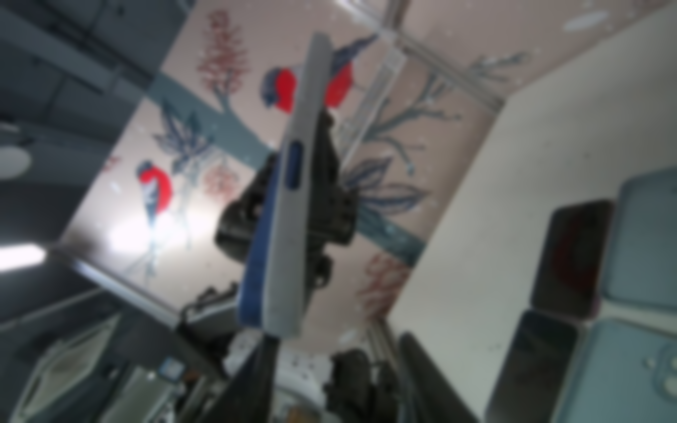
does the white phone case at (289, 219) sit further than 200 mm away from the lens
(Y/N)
N
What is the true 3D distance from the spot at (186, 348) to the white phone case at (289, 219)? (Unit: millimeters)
436 mm
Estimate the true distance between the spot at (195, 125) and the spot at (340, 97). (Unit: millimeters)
450 mm
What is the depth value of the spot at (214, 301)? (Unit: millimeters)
382 mm
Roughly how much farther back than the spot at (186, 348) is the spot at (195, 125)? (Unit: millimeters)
332 mm
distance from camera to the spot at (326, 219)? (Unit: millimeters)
192 mm
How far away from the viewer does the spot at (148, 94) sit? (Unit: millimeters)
714 mm
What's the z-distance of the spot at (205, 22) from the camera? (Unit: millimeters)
713 mm
